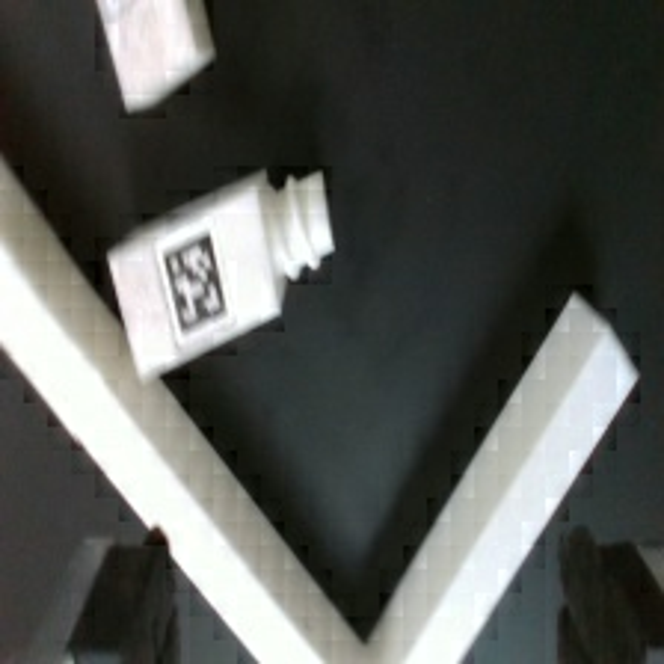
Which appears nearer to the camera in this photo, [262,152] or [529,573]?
[262,152]

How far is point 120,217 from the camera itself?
215 millimetres

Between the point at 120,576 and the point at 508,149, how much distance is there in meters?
0.19

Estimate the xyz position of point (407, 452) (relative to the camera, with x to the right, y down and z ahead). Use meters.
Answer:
(0.036, 0.035, 0.235)

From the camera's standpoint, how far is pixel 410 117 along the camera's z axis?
0.21 m

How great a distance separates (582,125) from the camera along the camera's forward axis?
209mm

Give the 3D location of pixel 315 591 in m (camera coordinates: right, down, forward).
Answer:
(-0.011, 0.077, 0.241)

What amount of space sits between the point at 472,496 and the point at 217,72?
0.527 feet

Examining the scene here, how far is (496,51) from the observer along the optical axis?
0.20m

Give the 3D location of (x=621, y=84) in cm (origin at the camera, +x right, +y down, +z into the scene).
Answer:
(12.5, -6.0, 20.7)

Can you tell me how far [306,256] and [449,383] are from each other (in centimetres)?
8.2

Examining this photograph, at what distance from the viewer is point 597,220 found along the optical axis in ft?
0.71

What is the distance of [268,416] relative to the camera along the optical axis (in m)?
0.23

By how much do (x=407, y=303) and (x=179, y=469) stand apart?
0.11 meters

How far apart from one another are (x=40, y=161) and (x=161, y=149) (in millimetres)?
55

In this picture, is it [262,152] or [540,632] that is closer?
[262,152]

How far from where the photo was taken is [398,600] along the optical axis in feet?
0.79

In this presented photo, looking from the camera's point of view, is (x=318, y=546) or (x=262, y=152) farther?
(x=318, y=546)

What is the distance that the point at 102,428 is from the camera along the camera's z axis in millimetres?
200

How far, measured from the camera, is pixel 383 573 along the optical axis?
0.810 feet

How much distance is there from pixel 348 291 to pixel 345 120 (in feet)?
0.15
